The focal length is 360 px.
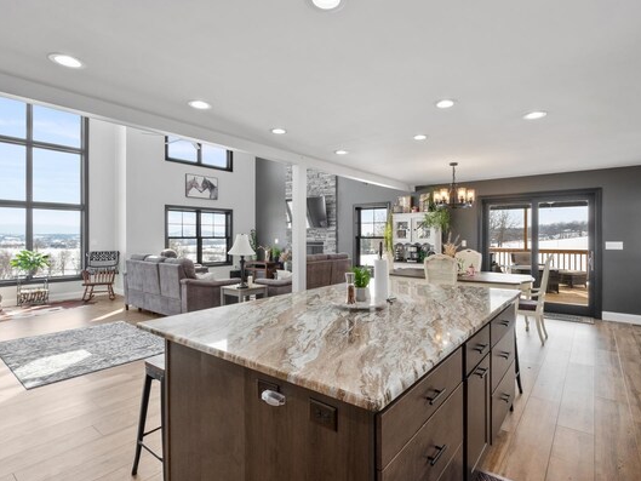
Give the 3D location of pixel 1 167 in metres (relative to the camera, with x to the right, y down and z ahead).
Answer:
(-5.95, -1.37, 7.22)

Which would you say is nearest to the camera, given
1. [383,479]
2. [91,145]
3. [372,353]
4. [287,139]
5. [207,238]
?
[383,479]

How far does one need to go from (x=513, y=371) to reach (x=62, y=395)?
11.7 ft

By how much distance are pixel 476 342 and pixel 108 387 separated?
309cm

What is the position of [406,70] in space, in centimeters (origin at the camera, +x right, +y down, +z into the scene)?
(57, -111, 232)

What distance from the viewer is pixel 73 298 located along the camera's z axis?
778 centimetres

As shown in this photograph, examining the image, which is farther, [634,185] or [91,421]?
[634,185]

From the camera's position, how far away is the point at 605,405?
2684 millimetres

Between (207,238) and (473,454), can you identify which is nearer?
(473,454)

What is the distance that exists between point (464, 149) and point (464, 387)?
3436 millimetres

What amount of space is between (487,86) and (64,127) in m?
8.57

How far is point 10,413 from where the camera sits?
2.82 meters

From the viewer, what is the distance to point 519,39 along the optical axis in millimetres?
1893

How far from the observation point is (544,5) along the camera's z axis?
63.1 inches

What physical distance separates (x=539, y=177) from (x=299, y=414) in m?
6.27

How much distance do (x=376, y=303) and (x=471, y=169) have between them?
4.22 meters

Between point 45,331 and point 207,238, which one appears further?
point 207,238

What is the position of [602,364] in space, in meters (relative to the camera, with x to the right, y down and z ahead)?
(2.91, 1.27, 3.53)

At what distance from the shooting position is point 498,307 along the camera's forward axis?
6.94 ft

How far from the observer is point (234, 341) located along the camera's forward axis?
1495 mm

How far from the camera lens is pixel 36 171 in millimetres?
7608

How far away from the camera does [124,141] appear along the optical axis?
8198 millimetres

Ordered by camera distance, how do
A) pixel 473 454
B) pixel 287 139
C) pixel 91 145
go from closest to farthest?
pixel 473 454 < pixel 287 139 < pixel 91 145
